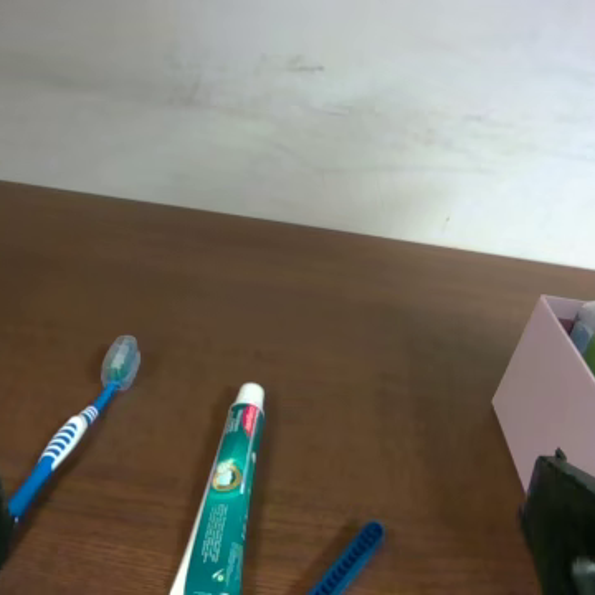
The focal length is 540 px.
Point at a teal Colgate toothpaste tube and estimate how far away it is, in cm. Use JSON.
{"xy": [212, 562], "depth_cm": 24.5}
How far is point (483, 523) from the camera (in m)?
0.298
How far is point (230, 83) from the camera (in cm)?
55.6
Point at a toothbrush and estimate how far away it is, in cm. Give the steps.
Location: (121, 364)
Opposite edges: (19, 521), (136, 341)
Size in the image = √((136 - 19)² + (521 - 341)²) = 215 px
Physical size ≈ 13.0 cm
Distance = focal length × physical size / size in the image = 540 × 13.0 / 215 = 32.7 cm
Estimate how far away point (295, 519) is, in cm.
28.6
